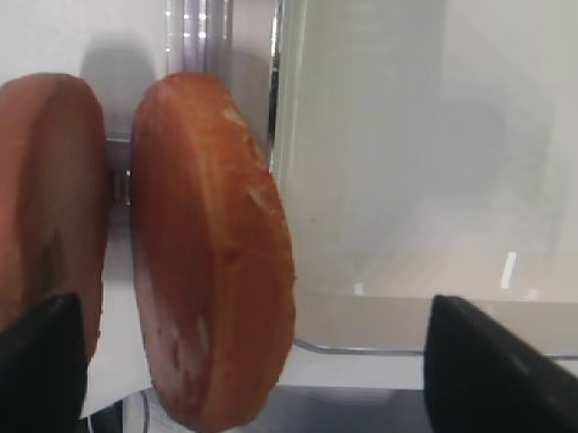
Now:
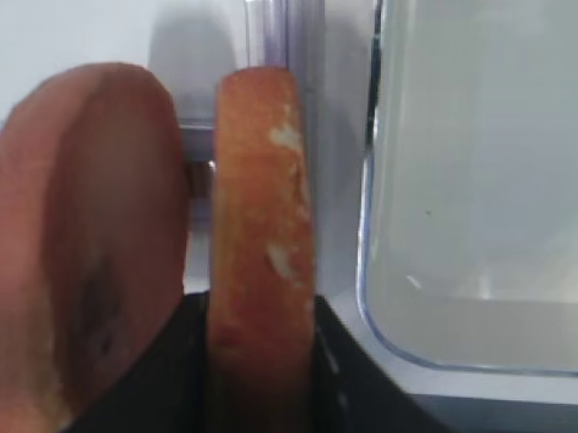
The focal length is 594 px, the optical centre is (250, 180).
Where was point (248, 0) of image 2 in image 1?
[170, 34]
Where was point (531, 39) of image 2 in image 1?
[390, 79]
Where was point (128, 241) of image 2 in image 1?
[71, 225]
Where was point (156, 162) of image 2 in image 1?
[90, 163]
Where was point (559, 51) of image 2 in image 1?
[410, 90]
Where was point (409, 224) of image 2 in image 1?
[298, 229]
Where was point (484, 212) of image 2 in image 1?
[357, 218]
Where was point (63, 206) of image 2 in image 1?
[32, 180]
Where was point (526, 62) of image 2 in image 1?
[386, 97]
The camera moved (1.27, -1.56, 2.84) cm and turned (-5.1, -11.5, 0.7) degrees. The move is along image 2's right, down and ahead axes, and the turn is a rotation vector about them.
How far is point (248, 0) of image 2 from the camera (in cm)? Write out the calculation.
Same point in image 1: (170, 34)
Lens distortion: small
Corrected for the turn = (170, 34) rotated by (5.1, 11.5, -0.7) degrees = (287, -22)
Parallax in x = 287 - 248 = 39 px
Pixels from centre = 287 - 250 = 37 px
Depth = (focal length * move right - pixels from centre * move ahead) / parallax = (594 * 1.27 - 37 * 2.84) / 39 = (754.38 - 105.08) / 39 = 649.3 / 39 = 16.6 cm
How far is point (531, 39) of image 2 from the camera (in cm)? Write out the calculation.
Same point in image 1: (390, 79)
Lens distortion: small
Corrected for the turn = (390, 79) rotated by (5.1, 11.5, -0.7) degrees = (527, 11)
Parallax in y = 11 - 39 = -28 px
Pixels from centre = 11 - 180 = -169 px
Depth = (focal length * move down - pixels from centre * move ahead) / parallax = (594 * (-1.56) - (-169) * 2.84) / (-28) = (-926.64 - (-479.96)) / (-28) = -446.68 / (-28) = 16.0 cm
